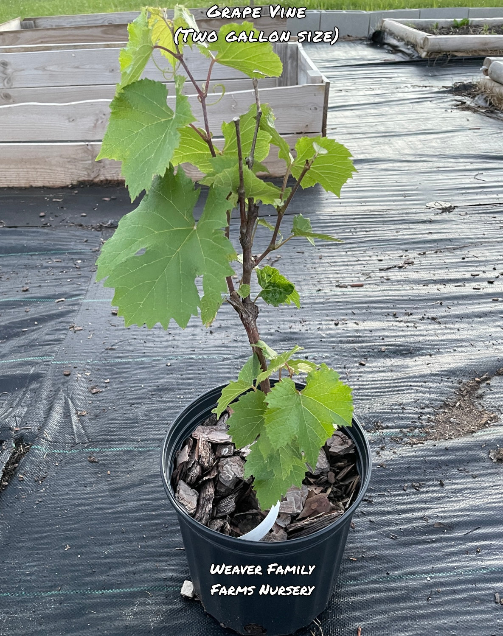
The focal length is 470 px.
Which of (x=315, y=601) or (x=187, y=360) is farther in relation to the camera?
(x=187, y=360)

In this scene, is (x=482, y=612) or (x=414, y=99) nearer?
(x=482, y=612)

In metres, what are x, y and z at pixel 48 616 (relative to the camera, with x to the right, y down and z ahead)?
(-0.59, 0.87, 1.37)

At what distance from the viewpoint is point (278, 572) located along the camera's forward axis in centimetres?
112

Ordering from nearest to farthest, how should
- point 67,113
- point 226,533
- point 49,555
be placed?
point 226,533, point 49,555, point 67,113

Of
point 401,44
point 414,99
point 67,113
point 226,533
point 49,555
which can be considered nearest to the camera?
point 226,533

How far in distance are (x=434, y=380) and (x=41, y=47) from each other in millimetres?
4733

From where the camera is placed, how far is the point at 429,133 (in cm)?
415

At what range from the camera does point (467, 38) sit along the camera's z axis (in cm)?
607

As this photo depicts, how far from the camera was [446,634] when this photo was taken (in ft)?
4.29

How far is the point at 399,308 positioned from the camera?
241cm

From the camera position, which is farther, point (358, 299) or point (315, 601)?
point (358, 299)

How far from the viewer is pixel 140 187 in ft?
2.29

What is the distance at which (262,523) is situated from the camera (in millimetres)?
1141

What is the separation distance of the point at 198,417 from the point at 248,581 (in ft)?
1.48

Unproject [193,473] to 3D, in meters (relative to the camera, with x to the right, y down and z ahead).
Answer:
(-0.16, 0.44, 1.32)

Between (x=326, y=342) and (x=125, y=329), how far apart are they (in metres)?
0.99

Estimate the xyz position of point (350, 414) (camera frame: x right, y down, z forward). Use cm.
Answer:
(19, 19, 91)

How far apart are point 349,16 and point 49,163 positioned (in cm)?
702

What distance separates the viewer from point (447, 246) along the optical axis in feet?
9.23

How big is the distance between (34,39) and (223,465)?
251 inches

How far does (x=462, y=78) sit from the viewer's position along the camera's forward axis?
5625 millimetres

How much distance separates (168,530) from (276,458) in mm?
771
